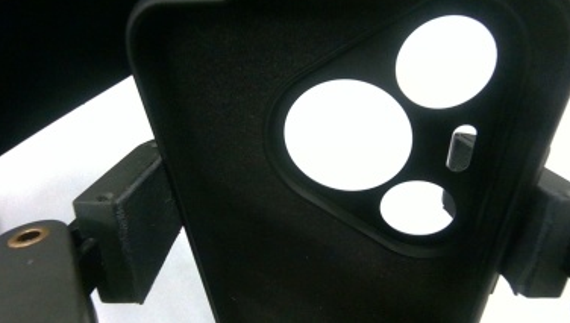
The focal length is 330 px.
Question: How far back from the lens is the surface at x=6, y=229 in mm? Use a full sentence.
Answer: Along the camera's viewing axis, the surface at x=6, y=229 is 300 mm out.

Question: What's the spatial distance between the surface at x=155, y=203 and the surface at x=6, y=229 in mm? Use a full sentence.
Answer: In the real scene, the surface at x=155, y=203 and the surface at x=6, y=229 are separated by 314 mm, point to point.

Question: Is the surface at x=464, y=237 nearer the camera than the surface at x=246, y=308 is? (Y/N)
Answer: Y

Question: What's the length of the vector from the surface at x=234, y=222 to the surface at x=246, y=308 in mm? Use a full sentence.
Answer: The surface at x=246, y=308 lies at a distance from the surface at x=234, y=222 of about 33 mm.

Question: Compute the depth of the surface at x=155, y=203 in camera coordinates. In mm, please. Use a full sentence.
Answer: The estimated depth of the surface at x=155, y=203 from the camera is 80 mm.

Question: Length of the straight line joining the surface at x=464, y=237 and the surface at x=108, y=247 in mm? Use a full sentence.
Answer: The surface at x=464, y=237 and the surface at x=108, y=247 are 79 mm apart.

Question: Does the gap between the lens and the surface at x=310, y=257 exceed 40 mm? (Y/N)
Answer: Y

